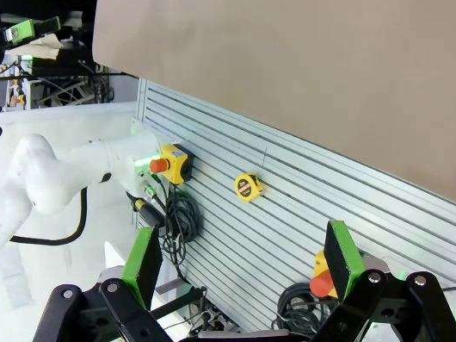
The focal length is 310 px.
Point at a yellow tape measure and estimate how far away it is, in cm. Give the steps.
Pixel: (248, 187)
Endpoints: (240, 175), (254, 197)
Span in the image = √((254 - 240)² + (197 - 175)²) = 26 px
True span ≈ 5.7 cm
Distance = focal length · true span / span in the image = 310 · 5.7 / 26 = 68.0 cm
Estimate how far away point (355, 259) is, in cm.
10.7
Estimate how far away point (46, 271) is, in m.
1.612
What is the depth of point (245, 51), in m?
0.459
